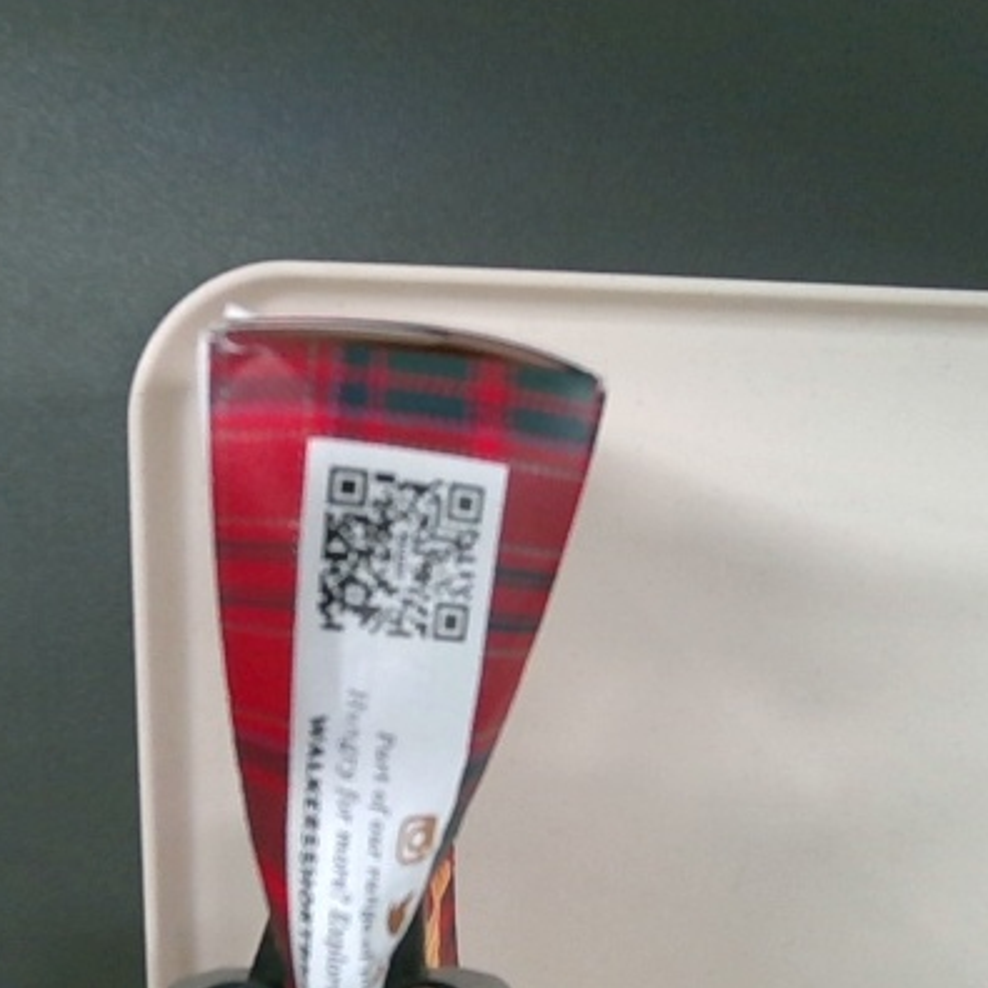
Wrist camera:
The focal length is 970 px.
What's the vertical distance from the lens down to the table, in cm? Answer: 22.5
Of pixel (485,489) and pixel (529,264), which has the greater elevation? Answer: pixel (485,489)
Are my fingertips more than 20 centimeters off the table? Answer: No
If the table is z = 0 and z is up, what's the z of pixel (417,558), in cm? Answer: 12.9
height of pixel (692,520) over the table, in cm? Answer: 0.0
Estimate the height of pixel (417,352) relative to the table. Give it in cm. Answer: 12.8
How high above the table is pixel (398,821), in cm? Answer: 13.0
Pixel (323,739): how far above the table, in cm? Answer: 13.0
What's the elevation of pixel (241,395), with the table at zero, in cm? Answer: 12.5
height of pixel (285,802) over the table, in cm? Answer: 12.8
